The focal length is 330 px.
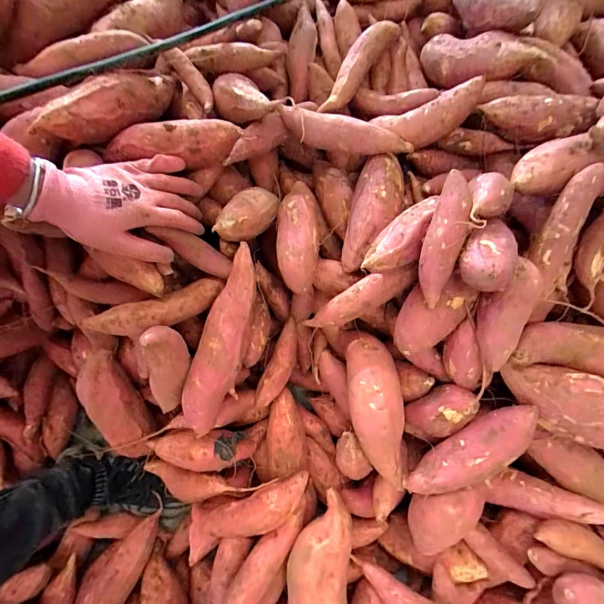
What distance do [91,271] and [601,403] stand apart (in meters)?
0.59

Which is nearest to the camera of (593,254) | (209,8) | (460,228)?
(460,228)

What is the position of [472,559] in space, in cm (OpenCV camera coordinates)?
(21.1, 31.8, 41.2)

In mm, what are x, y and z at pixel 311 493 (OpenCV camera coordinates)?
(14, 280, 490)

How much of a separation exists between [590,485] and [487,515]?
0.13 m

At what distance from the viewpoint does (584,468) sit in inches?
15.13

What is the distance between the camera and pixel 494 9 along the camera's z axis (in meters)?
0.41

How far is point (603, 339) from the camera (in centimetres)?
36.0

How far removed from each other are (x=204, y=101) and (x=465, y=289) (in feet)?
1.31

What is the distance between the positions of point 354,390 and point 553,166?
0.32 m

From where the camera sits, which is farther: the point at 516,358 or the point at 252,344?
the point at 252,344

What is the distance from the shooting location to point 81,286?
1.336 feet

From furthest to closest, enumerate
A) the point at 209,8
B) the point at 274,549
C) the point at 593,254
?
the point at 209,8 → the point at 274,549 → the point at 593,254

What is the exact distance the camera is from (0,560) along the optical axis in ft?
1.15

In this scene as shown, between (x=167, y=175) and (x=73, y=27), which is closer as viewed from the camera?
(x=167, y=175)

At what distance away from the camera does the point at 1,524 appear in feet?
1.22

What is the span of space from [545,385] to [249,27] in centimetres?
55.9

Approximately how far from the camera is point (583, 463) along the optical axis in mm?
384

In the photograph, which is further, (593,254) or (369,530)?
(369,530)

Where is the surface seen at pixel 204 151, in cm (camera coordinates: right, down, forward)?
(-11.5, -17.7, 39.4)

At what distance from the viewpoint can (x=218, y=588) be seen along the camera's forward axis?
43.4 cm

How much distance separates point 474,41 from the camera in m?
0.42

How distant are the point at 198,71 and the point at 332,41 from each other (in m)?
0.22
